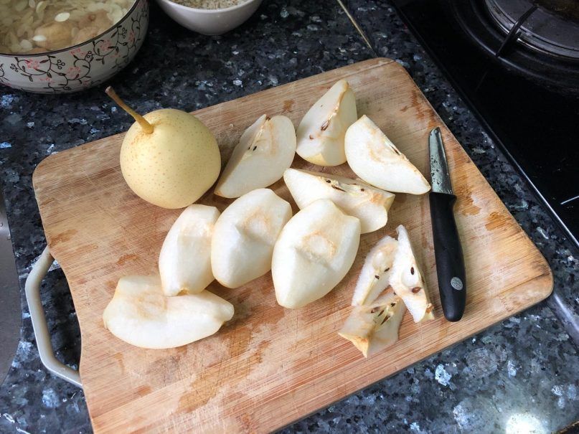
- For my lab report, what is the width of the whole pear at 168,156 (inches)? A rough figure will do. Reply in plain English.
- Around 3 inches, I'd say.
- Check the length of the pear stem. Report lengths in inches. A rough figure will do. Reply in plain English.
- I'd guess 2 inches.
- Give me the width of the pear slice at 161,314, please. Report lengths in inches. A rough figure will do. Reply in plain English.
- Something like 2 inches.
- The paring knife length (inches)? A rough figure will do. Reply in plain English.
- About 6 inches.
- Using depth, how far is the pear slice at 161,314 from the paring knife at 445,233 (inches)? A rough figure will do. Reply in plain English.
- Around 10 inches.
- The whole pear at 168,156: how long (inches)? A rough figure will do. Reply in plain English.
- I'd put the whole pear at 168,156 at 5 inches.
